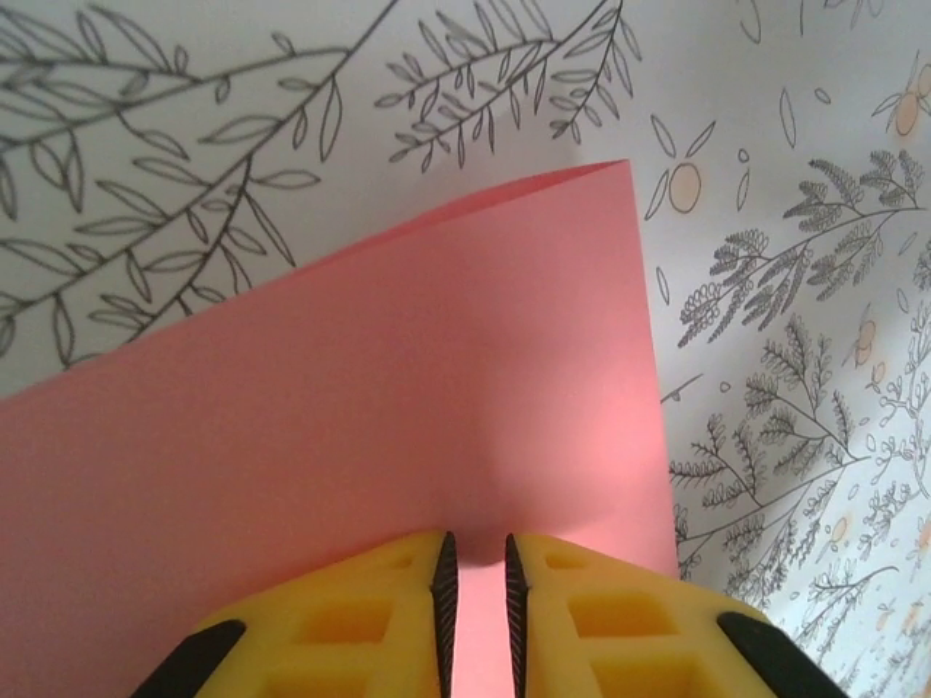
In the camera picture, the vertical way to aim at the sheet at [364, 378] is up.
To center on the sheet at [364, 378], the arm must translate left.
